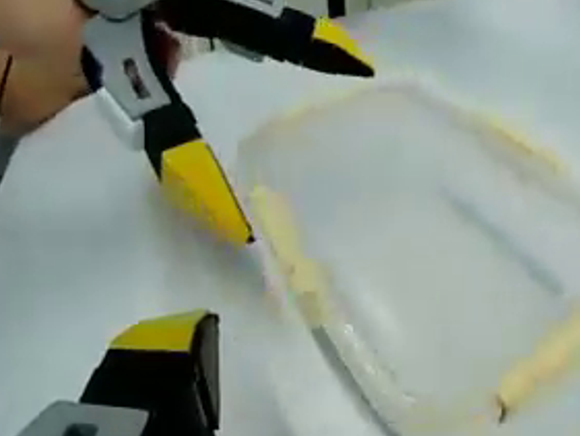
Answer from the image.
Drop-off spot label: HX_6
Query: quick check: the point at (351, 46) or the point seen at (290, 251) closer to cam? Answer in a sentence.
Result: The point seen at (290, 251) is nearer.
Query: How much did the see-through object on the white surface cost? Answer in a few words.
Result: Can't tell from the photo
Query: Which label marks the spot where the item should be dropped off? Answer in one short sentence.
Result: The drop-off spot is labelled HX_6.
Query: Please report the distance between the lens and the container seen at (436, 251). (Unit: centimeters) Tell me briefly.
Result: Approximately 22.8 cm.
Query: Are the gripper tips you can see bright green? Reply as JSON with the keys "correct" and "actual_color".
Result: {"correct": false, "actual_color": "yellow and black"}
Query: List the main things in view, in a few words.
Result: Gripper parts, clear yellow-edged object, white surface
